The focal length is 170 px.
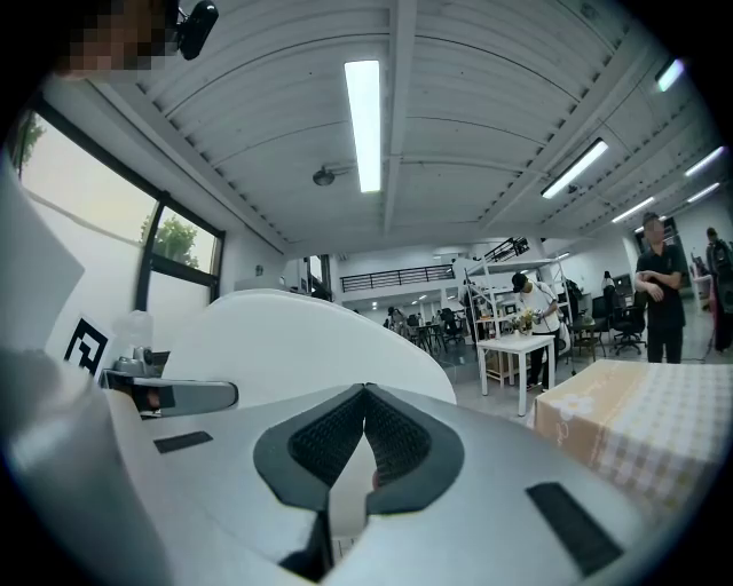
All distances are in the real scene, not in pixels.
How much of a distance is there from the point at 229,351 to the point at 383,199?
2.528 m

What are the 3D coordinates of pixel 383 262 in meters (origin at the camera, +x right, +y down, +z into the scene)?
(0.543, -1.050, 4.985)

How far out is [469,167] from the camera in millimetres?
1623

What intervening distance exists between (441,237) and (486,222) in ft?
2.992

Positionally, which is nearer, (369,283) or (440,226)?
(440,226)

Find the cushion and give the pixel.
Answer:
[288, 345]

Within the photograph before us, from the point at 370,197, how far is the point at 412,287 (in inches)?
127.04

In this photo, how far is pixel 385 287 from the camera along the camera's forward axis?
16.117 feet

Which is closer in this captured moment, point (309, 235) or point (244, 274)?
point (244, 274)

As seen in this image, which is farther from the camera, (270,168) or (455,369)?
(455,369)

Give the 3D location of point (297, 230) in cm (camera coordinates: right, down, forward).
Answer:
(-111.0, -111.7, 262.6)

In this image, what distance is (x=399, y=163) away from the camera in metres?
1.413

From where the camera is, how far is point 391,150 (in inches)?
49.61

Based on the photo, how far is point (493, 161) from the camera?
58.24 inches

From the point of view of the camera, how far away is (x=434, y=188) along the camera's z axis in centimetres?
201.3

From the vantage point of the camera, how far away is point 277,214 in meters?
2.144

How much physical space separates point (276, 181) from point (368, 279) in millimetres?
3612

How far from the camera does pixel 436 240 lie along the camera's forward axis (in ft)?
9.711
